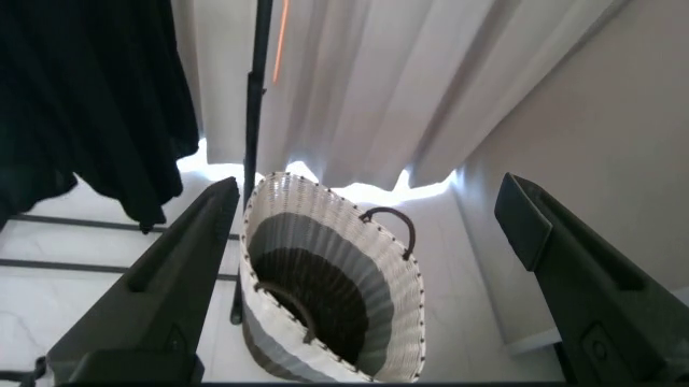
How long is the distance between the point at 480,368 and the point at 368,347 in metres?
0.506

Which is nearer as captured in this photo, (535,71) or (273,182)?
(273,182)

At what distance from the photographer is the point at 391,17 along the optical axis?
86.6 cm

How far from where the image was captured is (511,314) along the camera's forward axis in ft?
3.953

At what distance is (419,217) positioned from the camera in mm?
1424

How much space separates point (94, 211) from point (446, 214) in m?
1.280

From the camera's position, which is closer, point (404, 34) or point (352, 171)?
point (404, 34)

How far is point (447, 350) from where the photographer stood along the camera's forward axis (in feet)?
3.820

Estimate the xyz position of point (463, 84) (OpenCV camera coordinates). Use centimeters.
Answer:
(37.7, -33.3, 106.2)

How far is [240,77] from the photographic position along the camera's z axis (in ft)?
3.157

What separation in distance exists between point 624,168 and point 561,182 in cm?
18.3

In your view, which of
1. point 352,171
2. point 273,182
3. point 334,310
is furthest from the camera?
point 352,171

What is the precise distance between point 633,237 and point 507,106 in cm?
52.3

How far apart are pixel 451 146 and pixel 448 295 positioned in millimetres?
553

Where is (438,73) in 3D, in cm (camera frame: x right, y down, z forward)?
(28.6, -34.8, 101.1)

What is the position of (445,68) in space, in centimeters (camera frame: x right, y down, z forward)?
(30.0, -35.8, 99.4)

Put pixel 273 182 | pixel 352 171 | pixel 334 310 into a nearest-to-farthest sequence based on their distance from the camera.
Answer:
1. pixel 273 182
2. pixel 334 310
3. pixel 352 171

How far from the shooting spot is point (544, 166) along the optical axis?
1154mm

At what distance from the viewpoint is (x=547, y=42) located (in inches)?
38.04

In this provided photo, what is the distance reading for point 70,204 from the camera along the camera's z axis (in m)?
1.074

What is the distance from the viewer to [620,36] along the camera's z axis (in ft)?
3.130

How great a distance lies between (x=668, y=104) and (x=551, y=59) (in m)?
0.316
